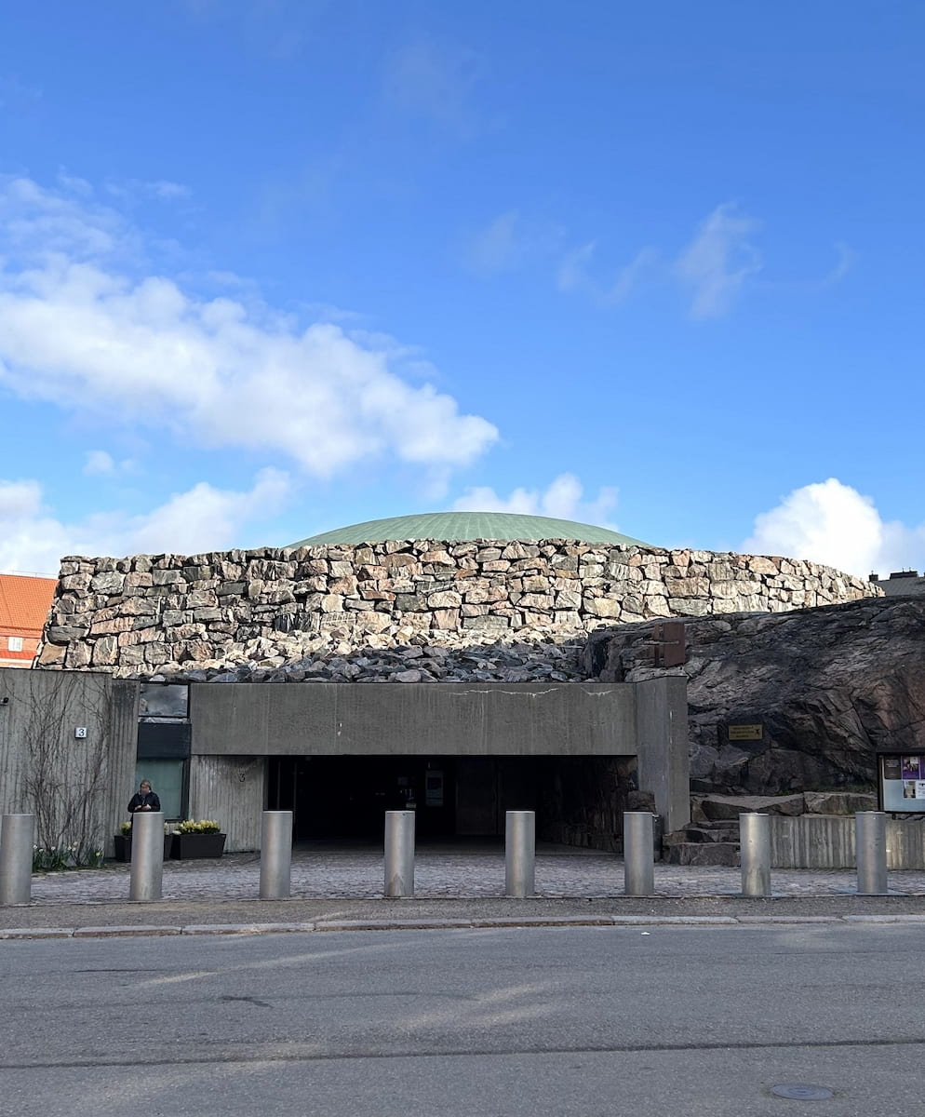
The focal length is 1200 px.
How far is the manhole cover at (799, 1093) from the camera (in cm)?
502.7
